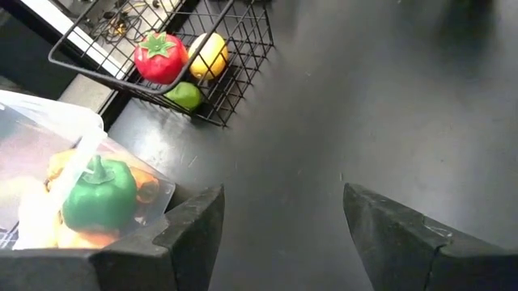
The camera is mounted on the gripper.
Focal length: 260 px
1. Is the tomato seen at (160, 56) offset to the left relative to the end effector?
Yes
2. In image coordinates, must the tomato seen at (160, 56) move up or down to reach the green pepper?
down
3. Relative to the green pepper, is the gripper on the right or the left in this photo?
right
